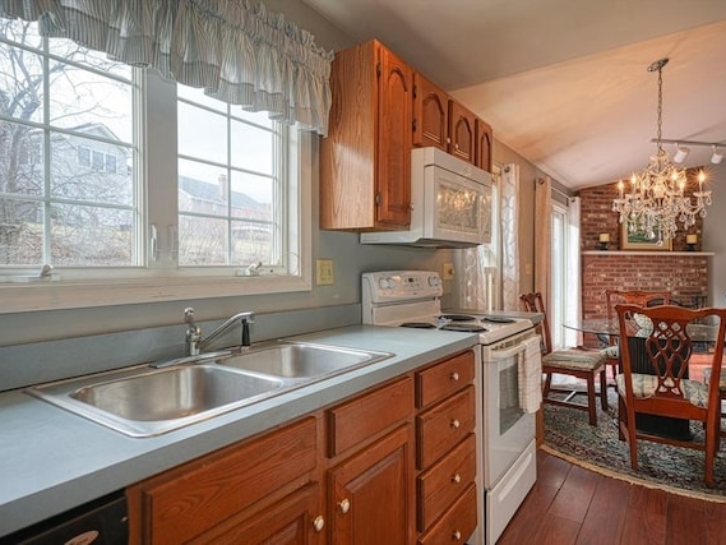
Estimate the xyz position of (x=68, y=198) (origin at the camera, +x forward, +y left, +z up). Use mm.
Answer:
(1230, 813, 204)

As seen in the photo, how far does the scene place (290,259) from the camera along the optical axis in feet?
6.14

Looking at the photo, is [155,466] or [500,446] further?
[500,446]

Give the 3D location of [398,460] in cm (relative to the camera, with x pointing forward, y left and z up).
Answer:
(134, -11, -58)

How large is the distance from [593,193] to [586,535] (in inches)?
232

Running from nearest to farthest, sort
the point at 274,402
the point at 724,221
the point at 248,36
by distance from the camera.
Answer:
the point at 274,402
the point at 248,36
the point at 724,221

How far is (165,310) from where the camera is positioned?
4.56 ft

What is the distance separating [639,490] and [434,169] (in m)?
1.96

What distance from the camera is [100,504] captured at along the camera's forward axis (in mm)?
647

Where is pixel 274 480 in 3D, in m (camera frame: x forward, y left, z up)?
(0.91, 0.18, -0.43)

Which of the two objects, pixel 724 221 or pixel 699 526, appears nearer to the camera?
pixel 699 526

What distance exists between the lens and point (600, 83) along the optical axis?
10.1 ft

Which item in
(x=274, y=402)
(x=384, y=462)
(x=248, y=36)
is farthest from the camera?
(x=248, y=36)

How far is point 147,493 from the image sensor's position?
70 centimetres

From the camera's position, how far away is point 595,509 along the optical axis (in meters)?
2.08

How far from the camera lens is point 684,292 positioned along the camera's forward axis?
21.1 feet

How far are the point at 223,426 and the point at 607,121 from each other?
438 cm

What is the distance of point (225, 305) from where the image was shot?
157 cm

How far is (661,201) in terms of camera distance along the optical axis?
4279mm

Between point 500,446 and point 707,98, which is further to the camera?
point 707,98

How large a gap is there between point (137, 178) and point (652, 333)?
8.68 ft

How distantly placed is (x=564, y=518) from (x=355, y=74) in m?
2.21

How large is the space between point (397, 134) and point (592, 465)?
217 centimetres
